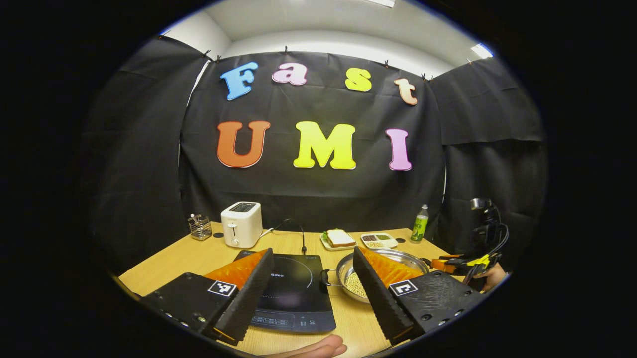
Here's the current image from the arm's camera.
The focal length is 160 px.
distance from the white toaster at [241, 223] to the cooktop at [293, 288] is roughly 32 centimeters
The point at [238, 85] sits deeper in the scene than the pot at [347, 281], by 40 centimeters.
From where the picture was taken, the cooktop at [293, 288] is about 30 centimeters away.
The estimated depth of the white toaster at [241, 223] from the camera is 50 centimeters.
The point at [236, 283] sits 7 centimeters from the camera.
